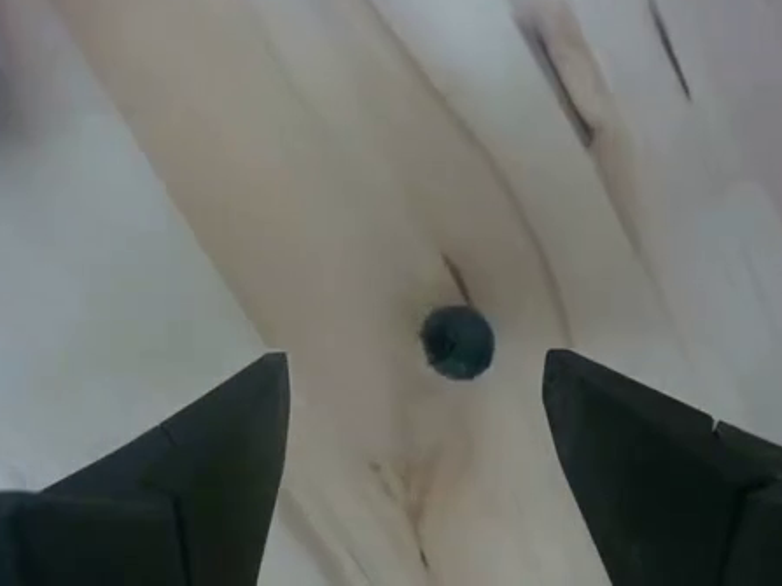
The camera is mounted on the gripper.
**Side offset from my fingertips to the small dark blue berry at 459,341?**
right: 0.9 centimeters

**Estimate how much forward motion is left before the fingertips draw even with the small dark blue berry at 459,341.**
0.8 centimeters

